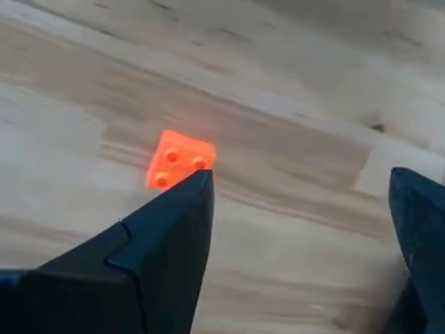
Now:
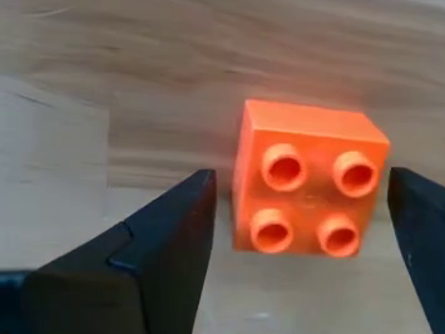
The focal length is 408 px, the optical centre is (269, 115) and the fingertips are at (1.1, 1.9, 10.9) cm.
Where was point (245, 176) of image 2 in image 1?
[156, 158]
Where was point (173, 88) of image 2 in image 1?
[137, 120]
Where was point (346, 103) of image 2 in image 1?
[205, 138]
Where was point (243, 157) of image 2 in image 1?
[158, 151]
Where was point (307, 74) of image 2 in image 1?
[192, 124]
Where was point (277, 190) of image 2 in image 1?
[167, 164]
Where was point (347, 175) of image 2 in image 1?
[196, 164]
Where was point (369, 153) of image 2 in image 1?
[205, 158]
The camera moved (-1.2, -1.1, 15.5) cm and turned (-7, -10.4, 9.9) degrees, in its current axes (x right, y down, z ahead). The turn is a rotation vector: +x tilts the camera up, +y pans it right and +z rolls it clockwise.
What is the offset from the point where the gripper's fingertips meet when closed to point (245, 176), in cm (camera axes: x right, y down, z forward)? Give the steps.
Same point in image 1: (156, 158)
Lens distortion: small
Corrected for the turn = (156, 158) rotated by (7, 10.4, -9.9) degrees = (237, 119)
Shift in y = 119 - 176 = -57 px
Pixels from centre = 119 - 115 = 4 px
Depth = (focal length * move down - pixels from centre * move ahead) / shift = (408 * (-1.1) - 4 * 15.5) / (-57) = (-448.8 - 62) / (-57) = -510.8 / (-57) = 9.0 cm
Right of the camera = (x - centre x) * depth / focal length = (245 - 269) * 9.0 / 408 = -0.5 cm
Down from the camera = (y - centre y) * depth / focal length = (176 - 115) * 9.0 / 408 = 1.3 cm
From the fingertips = (right, down, depth) - fingertips = (-0.5, 1.3, 9.0) - (1.1, 1.9, 10.9) = (-1.6, -0.6, -1.9) cm
Between the fingers? maybe
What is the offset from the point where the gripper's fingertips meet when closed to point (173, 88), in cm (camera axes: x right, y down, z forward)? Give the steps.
Same point in image 1: (137, 120)
Lens distortion: small
Corrected for the turn = (137, 120) rotated by (7, 10.4, -9.9) degrees = (213, 86)
Shift in x = 213 - 173 = 40 px
Pixels from centre = 213 - 269 = -56 px
Depth = (focal length * move right - pixels from centre * move ahead) / shift = (408 * (-1.2) - (-56) * 15.5) / 40 = (-489.6 - (-868)) / 40 = 378.4 / 40 = 9.5 cm
Right of the camera = (x - centre x) * depth / focal length = (173 - 269) * 9.5 / 408 = -2.2 cm
Down from the camera = (y - centre y) * depth / focal length = (88 - 115) * 9.5 / 408 = -0.6 cm
From the fingertips = (right, down, depth) - fingertips = (-2.2, -0.6, 9.5) - (1.1, 1.9, 10.9) = (-3.3, -2.5, -1.4) cm
Between the fingers? no
